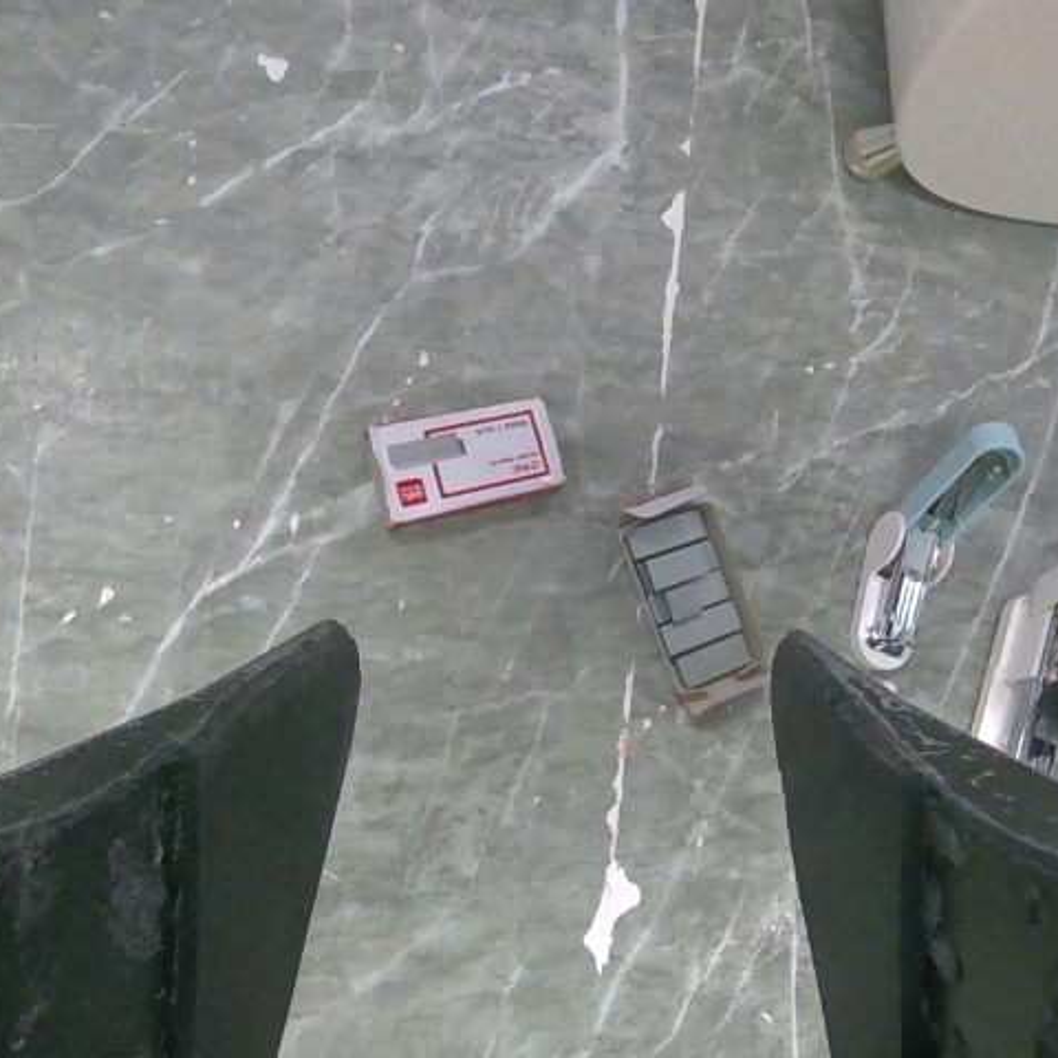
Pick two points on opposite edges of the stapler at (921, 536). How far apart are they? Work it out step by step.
True span ≈ 3.4 cm
Endpoints: (885, 514), (951, 554)
Apparent span = √((951 - 885)² + (554 - 514)²) = 77 px
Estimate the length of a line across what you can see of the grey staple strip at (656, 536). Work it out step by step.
True span ≈ 3.2 cm
Endpoints: (628, 546), (701, 521)
Apparent span = √((701 - 628)² + (546 - 521)²) = 77 px
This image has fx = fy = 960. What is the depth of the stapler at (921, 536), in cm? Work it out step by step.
Depth = focal length × true span / apparent span = 960 × 3.4 / 77 = 42.4 cm
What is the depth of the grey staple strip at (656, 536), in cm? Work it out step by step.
Depth = focal length × true span / apparent span = 960 × 3.2 / 77 = 39.9 cm
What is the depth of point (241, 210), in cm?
36.9
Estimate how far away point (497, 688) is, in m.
0.36
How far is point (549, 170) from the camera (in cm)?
41.4
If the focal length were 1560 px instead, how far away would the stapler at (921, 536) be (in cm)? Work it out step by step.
Depth = focal length × true span / apparent span = 1560 × 3.4 / 77 = 68.9 cm
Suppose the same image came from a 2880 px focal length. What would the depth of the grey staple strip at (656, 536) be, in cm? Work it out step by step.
Depth = focal length × true span / apparent span = 2880 × 3.2 / 77 = 119.7 cm
